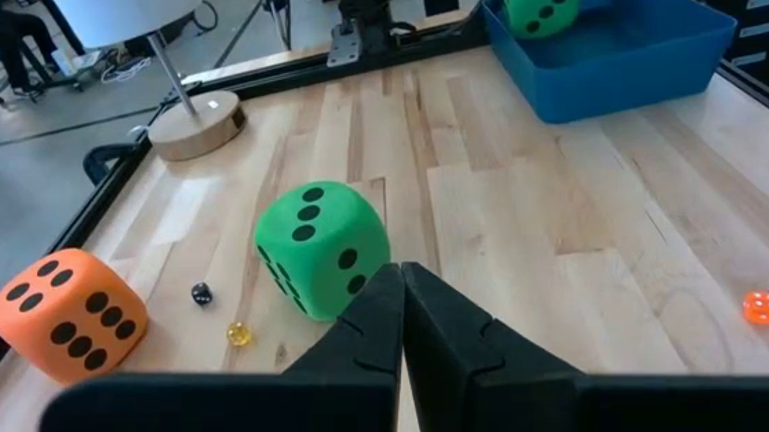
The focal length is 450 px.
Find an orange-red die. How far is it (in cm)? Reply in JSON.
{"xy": [65, 312], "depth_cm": 32.3}
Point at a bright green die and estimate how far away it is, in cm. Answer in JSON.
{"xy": [319, 248], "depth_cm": 30.2}
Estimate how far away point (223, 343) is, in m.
0.36
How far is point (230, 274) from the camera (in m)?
0.42
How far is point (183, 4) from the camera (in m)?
0.53
